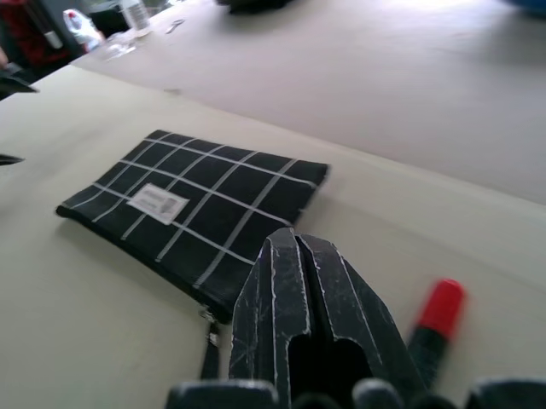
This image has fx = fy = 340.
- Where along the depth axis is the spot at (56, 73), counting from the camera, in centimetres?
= 65.2
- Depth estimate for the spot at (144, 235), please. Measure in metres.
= 0.234
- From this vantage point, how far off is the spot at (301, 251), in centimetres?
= 7.8
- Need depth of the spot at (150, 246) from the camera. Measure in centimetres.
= 22.6
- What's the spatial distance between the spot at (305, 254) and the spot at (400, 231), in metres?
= 0.149
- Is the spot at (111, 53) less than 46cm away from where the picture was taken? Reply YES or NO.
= NO
